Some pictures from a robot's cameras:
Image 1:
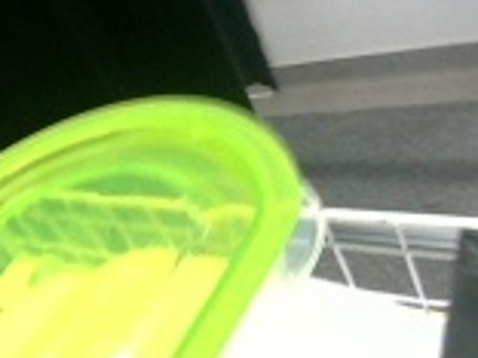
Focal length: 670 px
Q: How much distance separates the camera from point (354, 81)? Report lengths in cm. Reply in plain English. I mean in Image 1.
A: Looks like 189 cm.
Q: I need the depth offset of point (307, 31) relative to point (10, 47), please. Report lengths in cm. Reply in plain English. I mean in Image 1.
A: About 60 cm further away.
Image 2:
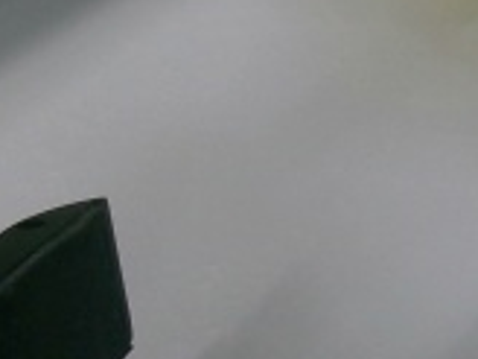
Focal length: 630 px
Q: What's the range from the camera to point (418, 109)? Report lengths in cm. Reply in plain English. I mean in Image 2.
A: It's about 14 cm away.
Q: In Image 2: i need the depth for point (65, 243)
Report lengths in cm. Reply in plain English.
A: Maybe 8 cm.
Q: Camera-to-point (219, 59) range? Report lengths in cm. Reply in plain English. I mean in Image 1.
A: Close to 158 cm.
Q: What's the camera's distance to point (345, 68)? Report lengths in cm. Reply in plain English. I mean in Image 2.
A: Looks like 15 cm.
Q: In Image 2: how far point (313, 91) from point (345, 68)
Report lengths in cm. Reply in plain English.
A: About 1 cm apart.
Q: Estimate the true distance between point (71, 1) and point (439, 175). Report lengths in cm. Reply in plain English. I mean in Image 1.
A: Looks like 87 cm.
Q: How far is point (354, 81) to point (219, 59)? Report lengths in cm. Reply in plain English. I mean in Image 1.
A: Somewhere around 47 cm.
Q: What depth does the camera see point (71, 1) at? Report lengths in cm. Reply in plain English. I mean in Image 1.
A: Roughly 141 cm.
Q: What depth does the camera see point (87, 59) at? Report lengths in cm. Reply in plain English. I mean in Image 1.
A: It's about 147 cm away.
